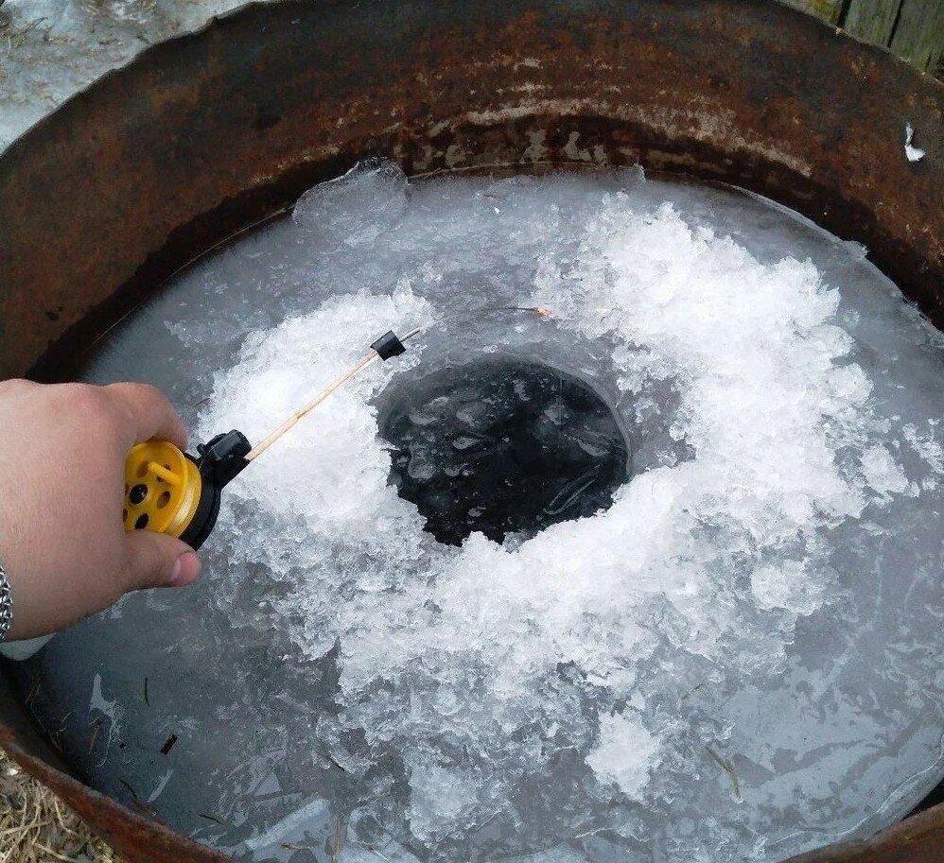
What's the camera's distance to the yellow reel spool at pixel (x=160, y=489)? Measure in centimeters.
71.1 centimeters
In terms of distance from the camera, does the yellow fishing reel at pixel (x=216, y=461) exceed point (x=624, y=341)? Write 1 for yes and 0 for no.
0
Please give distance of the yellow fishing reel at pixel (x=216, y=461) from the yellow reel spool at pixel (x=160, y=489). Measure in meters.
0.035 meters
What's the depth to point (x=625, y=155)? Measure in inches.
40.0 inches
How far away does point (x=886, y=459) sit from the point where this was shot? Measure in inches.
32.5 inches
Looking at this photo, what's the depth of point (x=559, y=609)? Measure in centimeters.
77.5 centimeters
